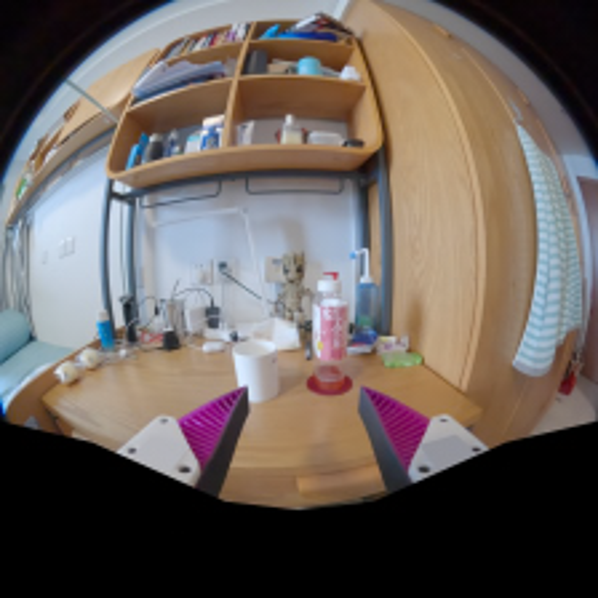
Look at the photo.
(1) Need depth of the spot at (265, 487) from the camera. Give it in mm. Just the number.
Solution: 213
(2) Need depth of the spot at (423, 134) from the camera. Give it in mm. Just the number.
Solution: 362
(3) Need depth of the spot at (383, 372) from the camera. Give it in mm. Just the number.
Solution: 456
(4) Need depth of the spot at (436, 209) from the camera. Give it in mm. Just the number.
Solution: 391
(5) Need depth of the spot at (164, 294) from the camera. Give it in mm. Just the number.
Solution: 751
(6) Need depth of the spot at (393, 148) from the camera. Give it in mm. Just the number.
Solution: 501
